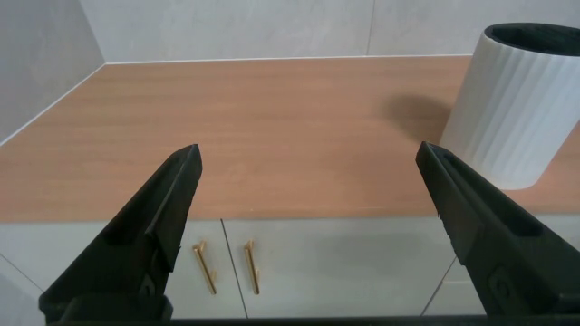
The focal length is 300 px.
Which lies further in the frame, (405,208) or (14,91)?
(14,91)

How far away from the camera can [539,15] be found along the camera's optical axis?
0.80 metres

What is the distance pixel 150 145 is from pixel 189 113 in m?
0.12

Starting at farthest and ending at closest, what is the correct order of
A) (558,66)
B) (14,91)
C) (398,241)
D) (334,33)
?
(334,33), (14,91), (398,241), (558,66)

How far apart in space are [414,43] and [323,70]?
0.29m

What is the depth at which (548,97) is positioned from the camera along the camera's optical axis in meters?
0.34

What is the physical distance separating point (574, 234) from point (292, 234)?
0.46 metres

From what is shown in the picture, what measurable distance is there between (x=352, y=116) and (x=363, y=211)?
0.26 m

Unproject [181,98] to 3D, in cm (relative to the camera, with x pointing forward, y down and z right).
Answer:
(69.3, -16.0, -25.0)

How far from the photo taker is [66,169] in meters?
0.51

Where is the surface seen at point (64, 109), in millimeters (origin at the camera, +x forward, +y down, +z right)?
(671, -132, -512)

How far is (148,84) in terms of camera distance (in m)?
0.76

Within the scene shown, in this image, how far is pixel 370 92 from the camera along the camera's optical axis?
0.69 meters

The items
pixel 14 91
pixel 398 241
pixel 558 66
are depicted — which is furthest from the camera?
pixel 14 91

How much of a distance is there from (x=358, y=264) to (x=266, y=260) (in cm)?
16.9

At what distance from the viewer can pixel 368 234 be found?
0.47m

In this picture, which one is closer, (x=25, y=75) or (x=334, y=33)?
(x=25, y=75)

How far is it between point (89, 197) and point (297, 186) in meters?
0.32

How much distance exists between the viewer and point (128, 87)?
0.75 m

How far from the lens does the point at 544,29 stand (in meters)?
0.40

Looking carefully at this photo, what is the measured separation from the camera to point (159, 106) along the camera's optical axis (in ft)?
2.18

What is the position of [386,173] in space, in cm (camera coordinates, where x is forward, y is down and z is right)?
(47.5, 1.1, 15.8)

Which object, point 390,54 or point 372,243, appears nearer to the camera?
point 372,243
